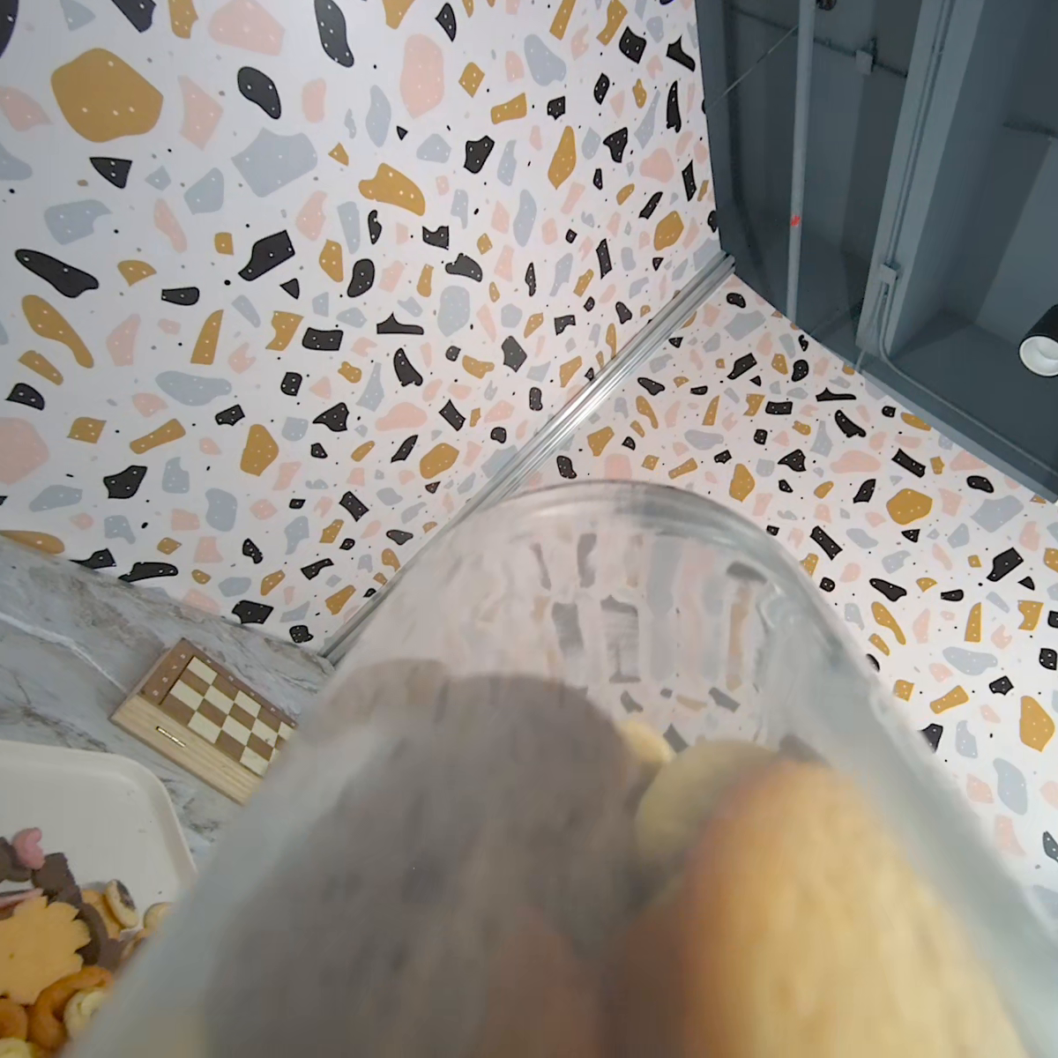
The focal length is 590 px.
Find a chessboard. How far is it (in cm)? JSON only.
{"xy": [196, 714], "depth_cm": 50.4}
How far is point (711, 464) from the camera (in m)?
0.954
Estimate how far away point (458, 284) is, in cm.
73.5
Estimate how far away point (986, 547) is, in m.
0.829
